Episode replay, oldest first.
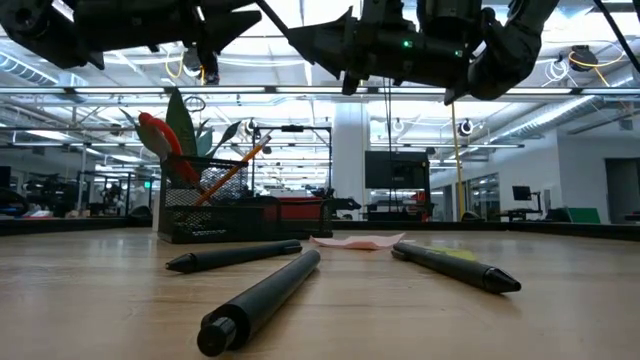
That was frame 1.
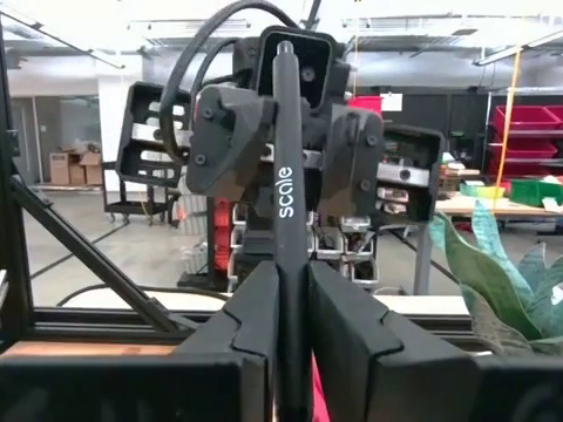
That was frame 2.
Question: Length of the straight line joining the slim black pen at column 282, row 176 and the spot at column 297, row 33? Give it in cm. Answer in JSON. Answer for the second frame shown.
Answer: {"result_cm": 15}

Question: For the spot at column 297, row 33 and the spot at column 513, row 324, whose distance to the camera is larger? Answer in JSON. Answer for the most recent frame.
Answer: {"result": "spot at column 513, row 324"}

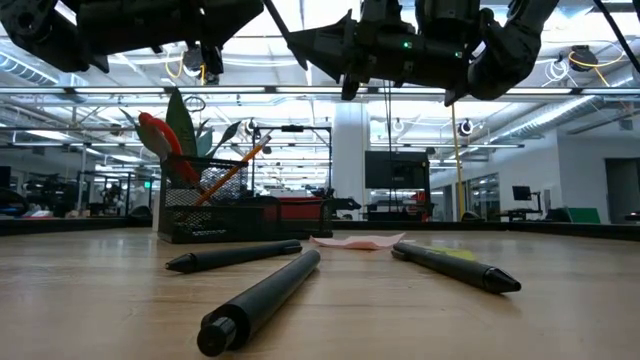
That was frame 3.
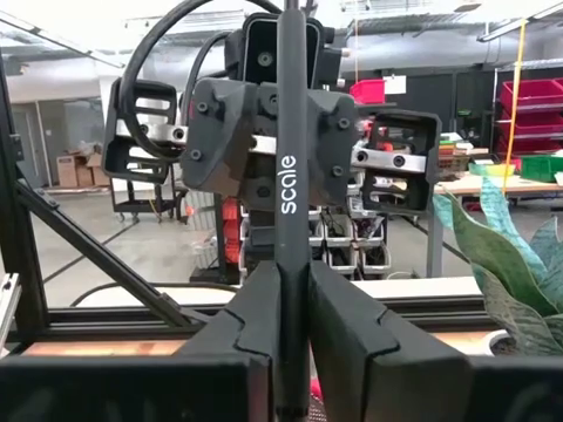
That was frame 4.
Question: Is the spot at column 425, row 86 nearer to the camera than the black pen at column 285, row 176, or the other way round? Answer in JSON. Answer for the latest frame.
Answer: {"result": "black pen at column 285, row 176"}

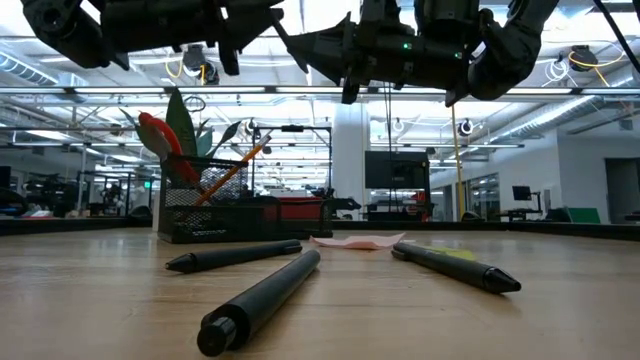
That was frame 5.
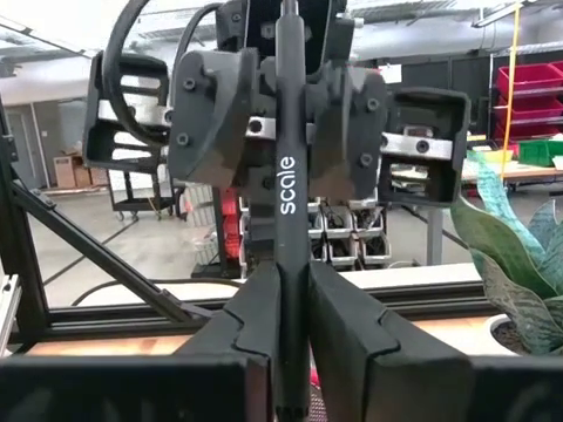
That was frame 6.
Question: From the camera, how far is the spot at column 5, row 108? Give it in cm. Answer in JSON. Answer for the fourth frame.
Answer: {"result_cm": 46}

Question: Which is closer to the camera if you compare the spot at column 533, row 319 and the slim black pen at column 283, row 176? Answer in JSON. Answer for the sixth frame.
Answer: {"result": "slim black pen at column 283, row 176"}

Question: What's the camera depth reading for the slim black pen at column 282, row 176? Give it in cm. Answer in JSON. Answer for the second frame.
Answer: {"result_cm": 12}

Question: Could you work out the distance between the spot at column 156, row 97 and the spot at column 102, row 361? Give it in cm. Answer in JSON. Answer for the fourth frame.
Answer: {"result_cm": 21}

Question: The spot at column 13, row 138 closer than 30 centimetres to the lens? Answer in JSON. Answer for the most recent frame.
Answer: {"result": false}

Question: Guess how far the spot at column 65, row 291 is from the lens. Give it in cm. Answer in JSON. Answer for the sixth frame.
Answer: {"result_cm": 279}

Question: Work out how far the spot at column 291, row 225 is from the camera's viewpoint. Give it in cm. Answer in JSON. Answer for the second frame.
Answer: {"result_cm": 11}

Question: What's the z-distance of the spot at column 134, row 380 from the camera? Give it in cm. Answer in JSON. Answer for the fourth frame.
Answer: {"result_cm": 3}

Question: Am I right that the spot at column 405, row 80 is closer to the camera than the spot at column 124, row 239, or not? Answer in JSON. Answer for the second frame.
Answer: {"result": false}

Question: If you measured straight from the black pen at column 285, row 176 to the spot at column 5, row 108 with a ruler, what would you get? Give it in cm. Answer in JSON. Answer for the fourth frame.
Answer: {"result_cm": 50}

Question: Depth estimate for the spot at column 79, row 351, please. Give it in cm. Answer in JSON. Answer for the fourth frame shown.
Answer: {"result_cm": 49}

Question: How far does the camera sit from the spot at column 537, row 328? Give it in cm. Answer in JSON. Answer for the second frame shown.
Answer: {"result_cm": 31}

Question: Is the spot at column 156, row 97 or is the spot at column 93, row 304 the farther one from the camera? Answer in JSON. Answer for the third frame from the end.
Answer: {"result": "spot at column 93, row 304"}

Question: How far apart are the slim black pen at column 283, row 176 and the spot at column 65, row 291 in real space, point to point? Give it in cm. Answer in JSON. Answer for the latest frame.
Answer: {"result_cm": 321}

